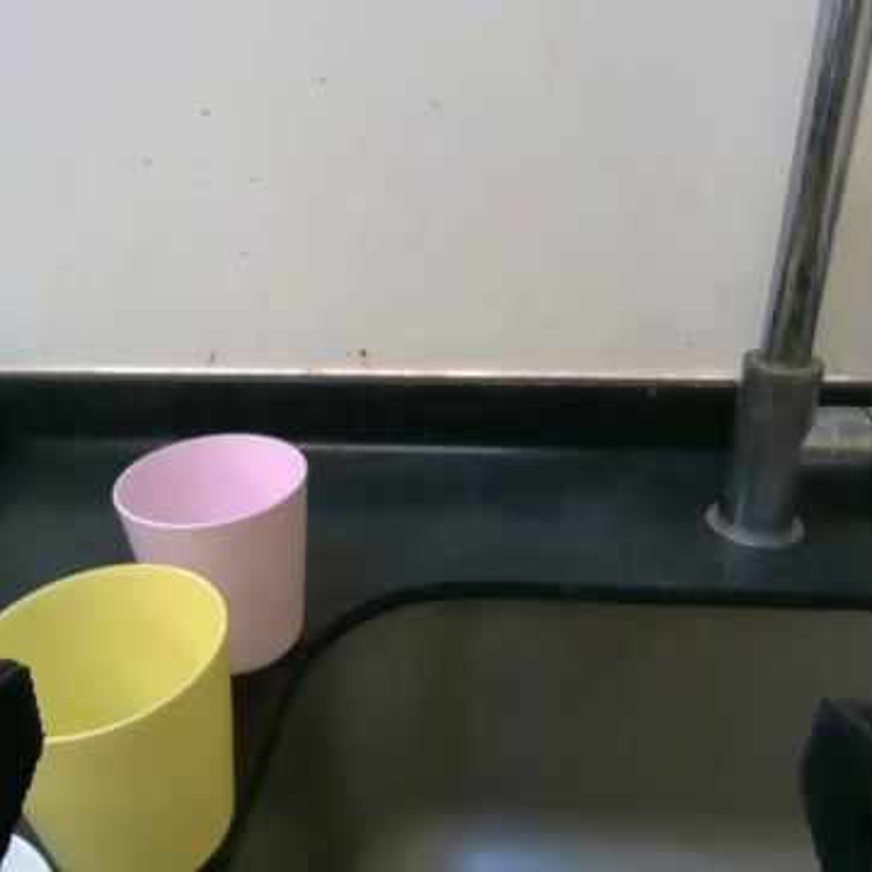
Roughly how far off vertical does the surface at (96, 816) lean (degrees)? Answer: 2
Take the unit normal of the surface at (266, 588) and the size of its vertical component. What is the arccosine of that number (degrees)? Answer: 83
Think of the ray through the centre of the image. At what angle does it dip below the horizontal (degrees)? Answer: 27
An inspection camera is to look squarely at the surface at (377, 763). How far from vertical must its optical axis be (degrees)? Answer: 2
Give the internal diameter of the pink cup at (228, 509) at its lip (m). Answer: 0.07
